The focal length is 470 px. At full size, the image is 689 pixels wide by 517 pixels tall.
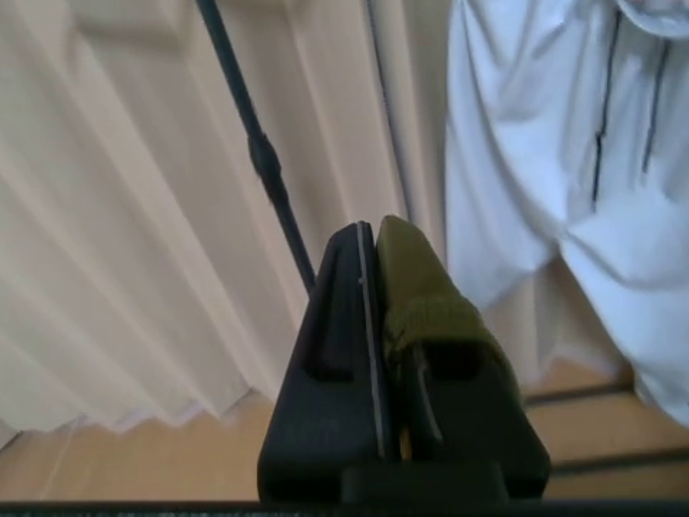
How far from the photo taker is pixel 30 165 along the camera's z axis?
0.76 m

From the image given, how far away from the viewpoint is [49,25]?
0.63 m

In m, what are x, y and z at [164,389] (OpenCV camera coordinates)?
(-0.473, 0.343, 1.225)

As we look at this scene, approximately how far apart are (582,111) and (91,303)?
3.190ft

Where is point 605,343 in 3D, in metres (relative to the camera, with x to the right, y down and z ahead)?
(0.602, 0.197, 1.093)

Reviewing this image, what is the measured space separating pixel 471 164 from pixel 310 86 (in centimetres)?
28.4

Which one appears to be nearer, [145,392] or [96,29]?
[96,29]

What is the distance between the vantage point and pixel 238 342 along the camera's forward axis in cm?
111.6

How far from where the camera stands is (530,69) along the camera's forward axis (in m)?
0.58

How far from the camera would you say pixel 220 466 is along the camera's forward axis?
122.5 centimetres

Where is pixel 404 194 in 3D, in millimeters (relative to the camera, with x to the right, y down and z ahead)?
(101, -111, 809)

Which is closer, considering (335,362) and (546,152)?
(335,362)

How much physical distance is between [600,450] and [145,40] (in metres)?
1.18

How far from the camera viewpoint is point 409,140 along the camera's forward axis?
737 mm

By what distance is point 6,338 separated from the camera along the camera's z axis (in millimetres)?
1088

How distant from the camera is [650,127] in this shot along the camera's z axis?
0.52 metres

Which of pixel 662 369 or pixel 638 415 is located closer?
pixel 662 369

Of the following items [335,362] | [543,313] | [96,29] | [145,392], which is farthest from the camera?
[145,392]

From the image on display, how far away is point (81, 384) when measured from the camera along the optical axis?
1.21 m

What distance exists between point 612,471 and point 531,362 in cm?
26.8

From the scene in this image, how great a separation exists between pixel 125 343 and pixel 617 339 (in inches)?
39.45

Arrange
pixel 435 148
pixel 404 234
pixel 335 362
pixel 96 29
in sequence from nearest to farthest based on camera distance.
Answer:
pixel 335 362 → pixel 404 234 → pixel 96 29 → pixel 435 148

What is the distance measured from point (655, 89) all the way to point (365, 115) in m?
0.37
